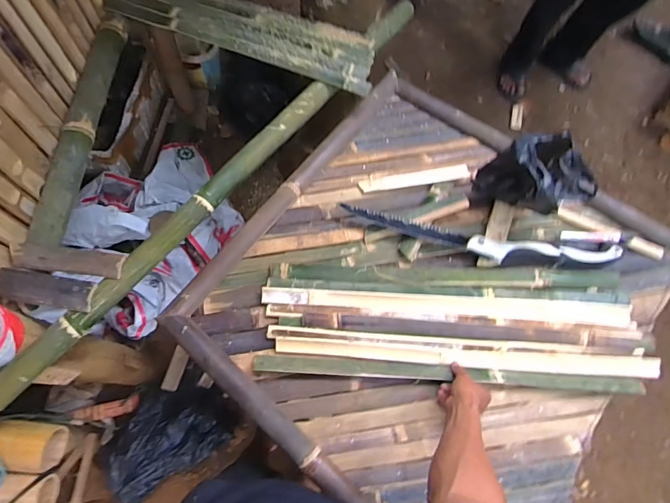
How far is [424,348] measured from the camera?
816 mm

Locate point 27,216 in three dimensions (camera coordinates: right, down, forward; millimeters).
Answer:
(-649, -73, 814)

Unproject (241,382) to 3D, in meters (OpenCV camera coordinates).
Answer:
(-0.180, 0.249, 0.759)

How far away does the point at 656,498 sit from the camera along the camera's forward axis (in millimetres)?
1298

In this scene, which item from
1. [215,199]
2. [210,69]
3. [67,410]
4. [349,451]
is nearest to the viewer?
[349,451]

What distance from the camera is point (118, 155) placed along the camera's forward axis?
1465 millimetres

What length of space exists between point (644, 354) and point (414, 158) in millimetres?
607

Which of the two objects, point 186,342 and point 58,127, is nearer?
point 186,342

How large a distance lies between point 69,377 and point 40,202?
385 millimetres

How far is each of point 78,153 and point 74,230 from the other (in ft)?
1.631

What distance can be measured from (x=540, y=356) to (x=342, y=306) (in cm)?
39.3

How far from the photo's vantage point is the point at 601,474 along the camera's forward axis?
4.437 feet

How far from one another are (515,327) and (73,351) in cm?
96.7

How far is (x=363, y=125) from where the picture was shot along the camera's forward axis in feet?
3.384

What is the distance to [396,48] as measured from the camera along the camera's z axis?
2.108 m

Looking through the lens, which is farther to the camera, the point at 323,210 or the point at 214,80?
the point at 214,80

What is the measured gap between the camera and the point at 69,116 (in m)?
0.936

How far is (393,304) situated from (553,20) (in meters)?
1.662

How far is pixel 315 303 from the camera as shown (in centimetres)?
84.5

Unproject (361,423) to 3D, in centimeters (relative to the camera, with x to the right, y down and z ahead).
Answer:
(4.9, 32.8, 77.6)

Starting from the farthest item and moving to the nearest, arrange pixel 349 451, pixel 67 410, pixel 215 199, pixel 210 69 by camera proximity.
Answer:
pixel 210 69 → pixel 67 410 → pixel 215 199 → pixel 349 451

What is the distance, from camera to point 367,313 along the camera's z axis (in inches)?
33.17
